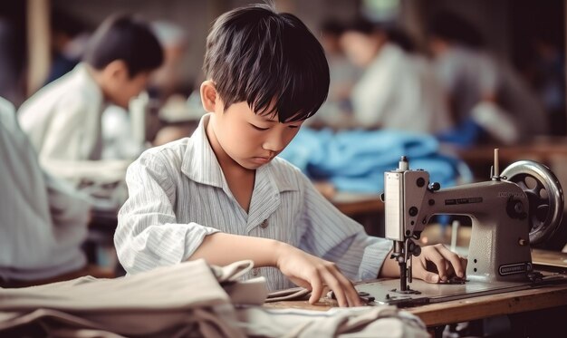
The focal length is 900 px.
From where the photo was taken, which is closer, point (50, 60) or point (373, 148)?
point (373, 148)

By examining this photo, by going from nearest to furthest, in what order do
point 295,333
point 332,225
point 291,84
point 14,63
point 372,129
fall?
point 295,333, point 291,84, point 332,225, point 372,129, point 14,63

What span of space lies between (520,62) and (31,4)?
592 cm

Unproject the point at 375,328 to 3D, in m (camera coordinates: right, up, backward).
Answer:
(0.15, -0.25, -1.43)

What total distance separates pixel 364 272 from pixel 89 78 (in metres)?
2.46

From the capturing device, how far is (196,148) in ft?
6.42

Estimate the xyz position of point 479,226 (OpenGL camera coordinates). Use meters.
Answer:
(0.44, -0.13, -2.02)

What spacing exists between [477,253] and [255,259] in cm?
61

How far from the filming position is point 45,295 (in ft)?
4.52

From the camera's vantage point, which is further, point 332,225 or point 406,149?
point 406,149

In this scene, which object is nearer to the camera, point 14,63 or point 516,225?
point 516,225

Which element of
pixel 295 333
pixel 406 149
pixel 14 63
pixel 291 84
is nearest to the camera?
pixel 295 333

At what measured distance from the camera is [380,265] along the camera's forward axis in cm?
205

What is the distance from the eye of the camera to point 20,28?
382 inches

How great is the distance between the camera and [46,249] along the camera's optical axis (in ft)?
10.7

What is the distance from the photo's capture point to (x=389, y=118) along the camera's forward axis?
7355mm

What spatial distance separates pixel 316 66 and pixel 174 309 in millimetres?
701

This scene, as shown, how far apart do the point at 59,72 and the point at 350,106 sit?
307 cm

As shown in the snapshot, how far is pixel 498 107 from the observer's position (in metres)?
8.11

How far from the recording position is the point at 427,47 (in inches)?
375

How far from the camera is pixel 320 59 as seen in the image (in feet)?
6.12

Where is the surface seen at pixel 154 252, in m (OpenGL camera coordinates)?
(-0.24, -0.15, -1.65)

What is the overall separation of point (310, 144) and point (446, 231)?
1.03 meters
